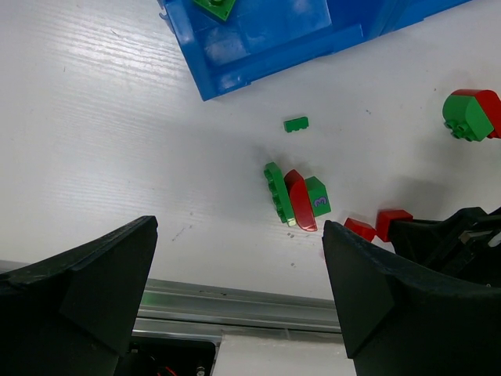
Prompt: Is the small green brick at [317, 192] less than 0.14 m from where the fingers end?
Response: no

Prompt: tcp to the blue bin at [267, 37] along the approach axis, how far
Measure in meters.
Response: 0.21 m

Prompt: Lateral offset direction of the blue bin relative to the TCP: left or right?
Response: right

